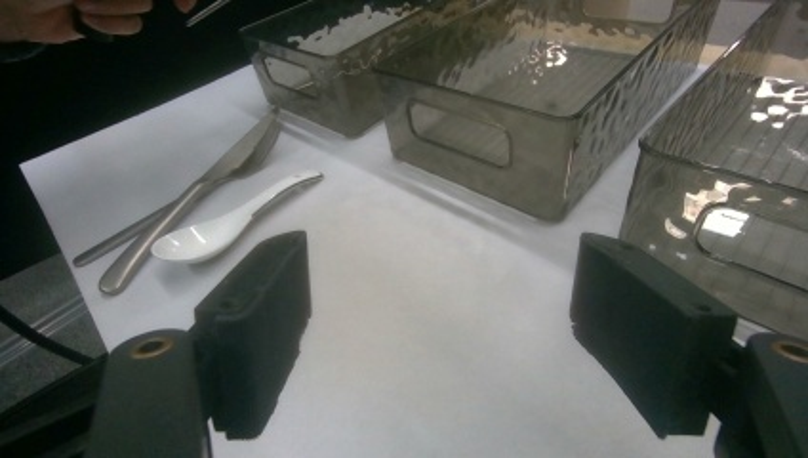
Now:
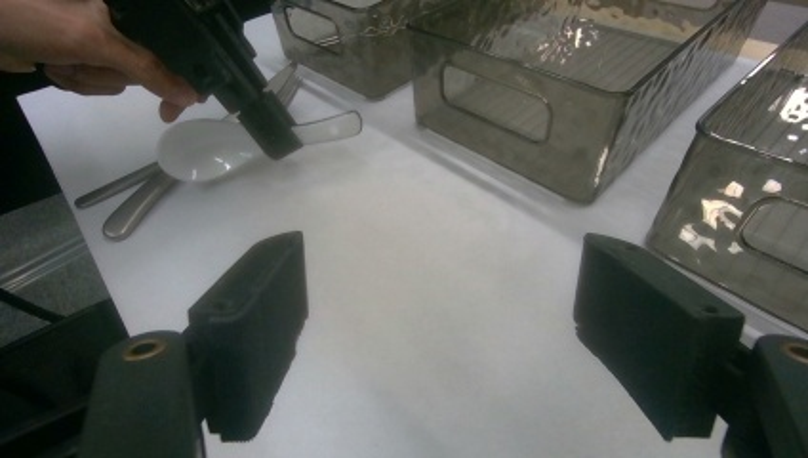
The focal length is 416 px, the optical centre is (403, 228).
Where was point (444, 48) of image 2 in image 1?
[408, 88]
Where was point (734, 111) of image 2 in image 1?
[683, 123]
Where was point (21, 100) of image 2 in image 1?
[25, 166]
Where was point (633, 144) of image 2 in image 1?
[596, 160]
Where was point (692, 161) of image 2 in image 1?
[641, 175]
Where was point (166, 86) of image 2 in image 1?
moved
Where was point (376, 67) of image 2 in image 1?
[351, 107]
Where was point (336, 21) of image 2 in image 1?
[310, 69]
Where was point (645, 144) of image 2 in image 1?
[610, 158]
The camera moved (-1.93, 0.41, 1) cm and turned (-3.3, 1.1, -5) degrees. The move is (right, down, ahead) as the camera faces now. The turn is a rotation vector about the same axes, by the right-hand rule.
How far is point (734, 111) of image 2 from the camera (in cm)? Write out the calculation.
In image 1: (683, 123)
Lens distortion: small
With the camera's turn undone = (683, 123) rotated by (3.3, -1.1, 5) degrees = (685, 123)
Parallax in x = 685 − 734 = -49 px
Pixels from centre = 685 − 403 = 282 px
Depth = (focal length × move right − pixels from centre × move ahead) ÷ parallax = (416 × (-1.93) − 282 × 1) ÷ (-49) = (-802.88 − 282) ÷ (-49) = -1084.88 ÷ (-49) = 22.1 cm
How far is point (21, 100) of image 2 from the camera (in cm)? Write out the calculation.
In image 1: (25, 166)
Lens distortion: small
With the camera's turn undone = (25, 166) rotated by (3.3, -1.1, 5) degrees = (13, 106)
Parallax in x = 13 − 21 = -8 px, too small to triangulate
Depth ≈ 41.0 cm
